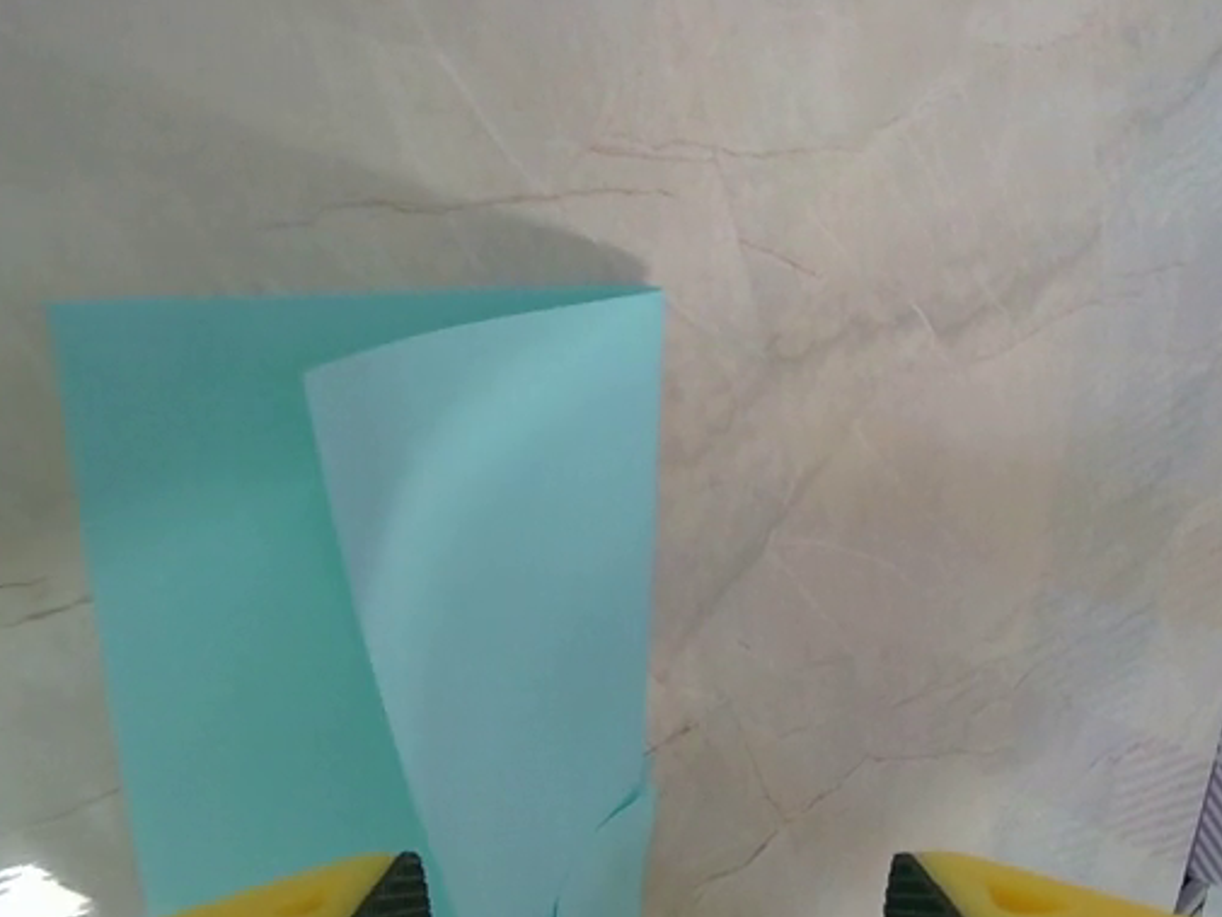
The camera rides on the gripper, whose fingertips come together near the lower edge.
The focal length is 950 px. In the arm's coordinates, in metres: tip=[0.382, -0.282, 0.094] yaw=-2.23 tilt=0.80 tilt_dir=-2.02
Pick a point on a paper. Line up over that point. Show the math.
Paper: pixel (485, 451)
Spot straight below the gripper: (311, 676)
Error right in the picture ≈ 0.032 m
Error up in the picture ≈ 0.029 m
Picture right, in the arm's axes = (cos(yaw), sin(yaw)) = (cos(-2.23), sin(-2.23)) = (-0.612, -0.790)
Picture up, in the arm's axes = (-sin(yaw), cos(yaw)) = (0.790, -0.612)
Move = error right · picture right + error up · picture up = 0.032 · (-0.612, -0.790) + 0.029 · (0.790, -0.612) = (0.003, -0.043) m
Target = tip + move = (0.382, -0.282) + (0.003, -0.043) = (0.385, -0.325) m
Distance to move = √(0.003² + (-0.043)²) = 0.043 m
Lined up before the move (within 0.02 m)? 0.043 ≥ 0.02, so no
